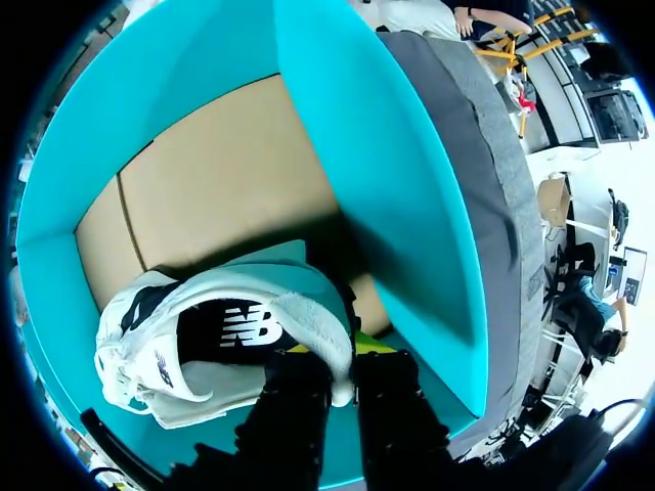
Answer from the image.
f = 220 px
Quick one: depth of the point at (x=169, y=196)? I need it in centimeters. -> About 14.6 cm from the camera.
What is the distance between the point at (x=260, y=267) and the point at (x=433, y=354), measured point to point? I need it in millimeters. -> Best guess: 120 mm.
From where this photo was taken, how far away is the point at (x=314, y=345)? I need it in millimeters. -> The camera is 80 mm from the point at (x=314, y=345).
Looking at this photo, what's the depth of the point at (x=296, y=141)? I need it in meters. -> The camera is 0.164 m from the point at (x=296, y=141).
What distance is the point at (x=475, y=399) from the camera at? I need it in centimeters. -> The depth is 7.9 cm.
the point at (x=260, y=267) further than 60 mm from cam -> Yes.
